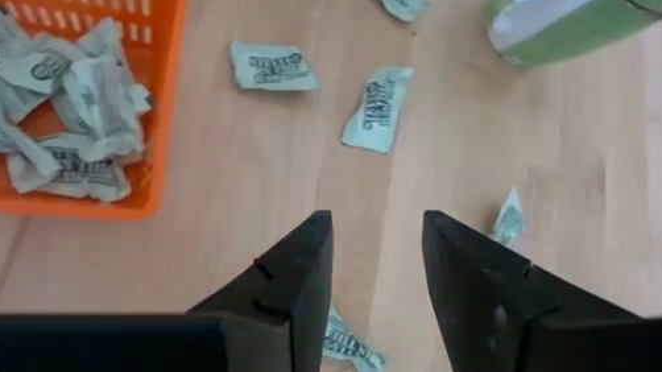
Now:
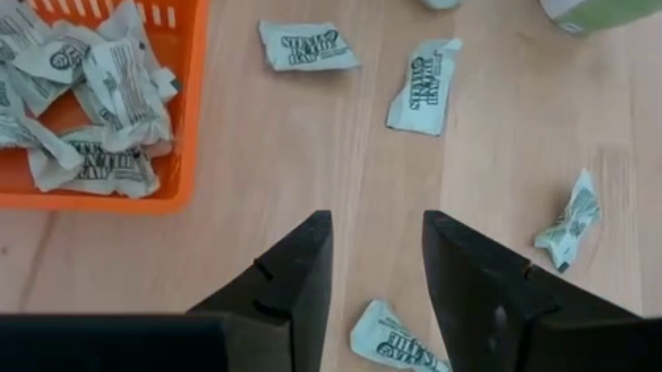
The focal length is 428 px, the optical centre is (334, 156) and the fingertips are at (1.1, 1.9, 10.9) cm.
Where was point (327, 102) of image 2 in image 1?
[288, 119]
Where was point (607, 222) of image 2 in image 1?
[530, 236]
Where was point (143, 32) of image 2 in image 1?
[120, 47]
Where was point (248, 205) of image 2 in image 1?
[212, 211]
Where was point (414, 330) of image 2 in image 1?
[352, 326]
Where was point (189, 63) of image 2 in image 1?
[163, 83]
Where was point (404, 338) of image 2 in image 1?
[343, 333]
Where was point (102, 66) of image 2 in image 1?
[81, 81]
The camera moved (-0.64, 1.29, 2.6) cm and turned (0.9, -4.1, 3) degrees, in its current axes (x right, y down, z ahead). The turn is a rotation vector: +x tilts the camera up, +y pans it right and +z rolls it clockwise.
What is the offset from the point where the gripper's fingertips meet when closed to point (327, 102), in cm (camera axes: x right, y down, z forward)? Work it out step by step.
In image 1: (288, 119)
Lens distortion: small
With the camera's turn undone = (288, 119) rotated by (-0.9, 4.1, -3) degrees = (317, 128)
Shift in y = 128 - 102 = 26 px
Pixels from centre = 128 - 156 = -28 px
Depth = (focal length * move down - pixels from centre * move ahead) / shift = (428 * 1.29 - (-28) * 2.6) / 26 = (552.12 - (-72.8)) / 26 = 624.92 / 26 = 24.0 cm
Right of the camera = (x - centre x) * depth / focal length = (327 - 334) * 24.0 / 428 = -0.4 cm
Down from the camera = (y - centre y) * depth / focal length = (102 - 156) * 24.0 / 428 = -3.0 cm
From the fingertips = (right, down, depth) - fingertips = (-0.4, -3.0, 24.0) - (1.1, 1.9, 10.9) = (-1.5, -4.9, 13.1) cm
Is that point where the fingertips would close? no
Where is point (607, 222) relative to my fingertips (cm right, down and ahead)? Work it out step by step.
In image 1: (530, 236)
Lens distortion: small
With the camera's turn undone = (530, 236) rotated by (-0.9, 4.1, -3) degrees = (573, 234)
Shift in x = 573 - 607 = -34 px
Pixels from centre = 573 - 334 = 239 px
Depth = (focal length * move right - pixels from centre * move ahead) / shift = (428 * (-0.64) - 239 * 2.6) / (-34) = (-273.92 - 621.4) / (-34) = -895.32 / (-34) = 26.3 cm
Right of the camera: about 17.0 cm
Down from the camera: about 4.1 cm
From the fingertips = (right, down, depth) - fingertips = (17.0, 4.1, 26.3) - (1.1, 1.9, 10.9) = (15.9, 2.2, 15.4) cm
Is that point where the fingertips would close? no
